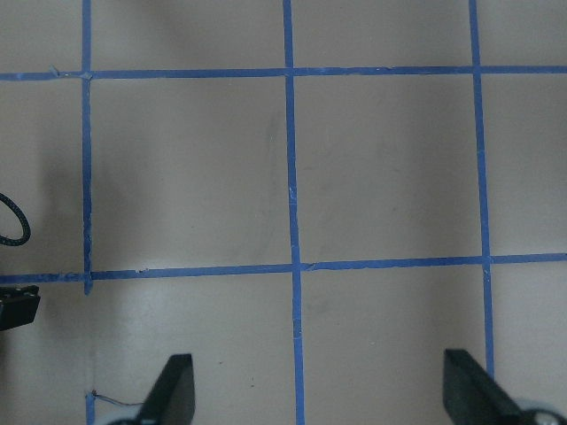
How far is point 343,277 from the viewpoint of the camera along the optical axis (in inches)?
19.75

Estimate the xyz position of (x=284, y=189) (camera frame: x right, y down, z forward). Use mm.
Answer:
(-1, -29, 500)

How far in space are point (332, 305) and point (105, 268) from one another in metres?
0.274

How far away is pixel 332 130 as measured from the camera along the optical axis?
505 millimetres

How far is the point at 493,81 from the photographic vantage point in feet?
1.697

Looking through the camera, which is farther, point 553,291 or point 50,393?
point 553,291

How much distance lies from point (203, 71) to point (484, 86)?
0.349 metres

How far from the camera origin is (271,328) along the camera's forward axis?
1.626ft

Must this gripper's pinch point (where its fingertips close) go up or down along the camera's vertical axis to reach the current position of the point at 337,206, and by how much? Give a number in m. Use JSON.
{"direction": "up", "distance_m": 0.065}

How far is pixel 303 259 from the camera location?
0.499 metres

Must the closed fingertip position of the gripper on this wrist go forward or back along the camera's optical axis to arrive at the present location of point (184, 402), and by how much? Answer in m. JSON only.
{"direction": "back", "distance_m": 0.027}

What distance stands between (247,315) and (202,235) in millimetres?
111

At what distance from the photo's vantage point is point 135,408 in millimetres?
485

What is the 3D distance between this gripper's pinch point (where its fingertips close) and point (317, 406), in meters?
0.381

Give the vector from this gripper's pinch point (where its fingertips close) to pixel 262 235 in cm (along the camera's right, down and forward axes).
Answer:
(-3.9, -2.9, 33.7)

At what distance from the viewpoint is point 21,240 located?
1.558 feet

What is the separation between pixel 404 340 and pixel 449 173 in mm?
214

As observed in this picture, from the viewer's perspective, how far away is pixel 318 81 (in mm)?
505

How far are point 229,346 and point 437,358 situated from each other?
0.832 ft

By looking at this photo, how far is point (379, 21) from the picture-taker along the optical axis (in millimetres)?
511

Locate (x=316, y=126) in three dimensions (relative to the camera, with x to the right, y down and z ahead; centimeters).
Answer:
(3.8, -10.6, 50.4)

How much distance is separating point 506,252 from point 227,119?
0.382 m

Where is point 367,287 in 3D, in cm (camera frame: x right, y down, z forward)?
(10.0, 9.1, 50.3)
